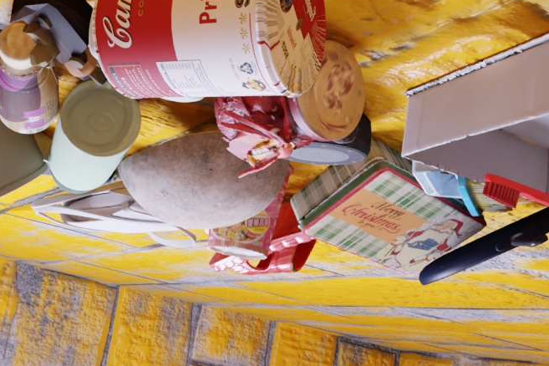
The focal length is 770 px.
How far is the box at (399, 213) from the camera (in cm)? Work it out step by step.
Edges: (290, 200), (485, 223)
True size across the view ~ 20.6 cm
Size in pixels = sqrt((485 - 290)**2 + (223 - 200)**2) = 196 px
Distance from the camera = focal length * true size / size in pixels = 770 * 20.6 / 196 = 80.9 cm
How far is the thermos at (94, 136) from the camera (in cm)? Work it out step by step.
Edges: (116, 90), (61, 188)
True size across the view ~ 11.9 cm
Size in pixels = sqrt((116 - 61)**2 + (188 - 90)**2) = 112 px
Distance from the camera = focal length * true size / size in pixels = 770 * 11.9 / 112 = 81.8 cm
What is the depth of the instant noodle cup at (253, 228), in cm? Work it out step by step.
Edges: (207, 239), (290, 174)
True size across the view ~ 12.3 cm
Size in pixels = sqrt((290 - 207)**2 + (239 - 174)**2) = 105 px
Distance from the camera = focal length * true size / size in pixels = 770 * 12.3 / 105 = 90.2 cm
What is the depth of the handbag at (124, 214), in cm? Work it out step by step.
Edges: (31, 203), (196, 237)
True size across the view ~ 22.1 cm
Size in pixels = sqrt((196 - 31)**2 + (237 - 203)**2) = 168 px
Distance from the camera = focal length * true size / size in pixels = 770 * 22.1 / 168 = 101.3 cm
